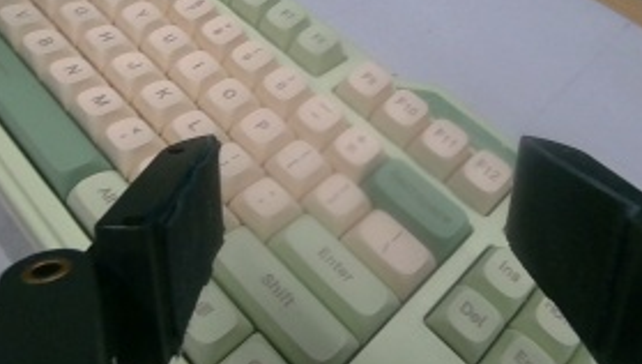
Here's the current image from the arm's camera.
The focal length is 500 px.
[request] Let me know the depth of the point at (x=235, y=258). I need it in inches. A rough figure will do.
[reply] About 6 in
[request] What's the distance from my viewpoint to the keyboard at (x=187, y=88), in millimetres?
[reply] About 187 mm
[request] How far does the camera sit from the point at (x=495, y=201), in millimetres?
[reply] About 176 mm
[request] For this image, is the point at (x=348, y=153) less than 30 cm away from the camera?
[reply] Yes
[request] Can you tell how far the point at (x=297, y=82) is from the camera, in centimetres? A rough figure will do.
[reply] About 19 cm
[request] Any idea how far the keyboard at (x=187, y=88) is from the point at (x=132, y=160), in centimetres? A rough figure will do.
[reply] About 4 cm
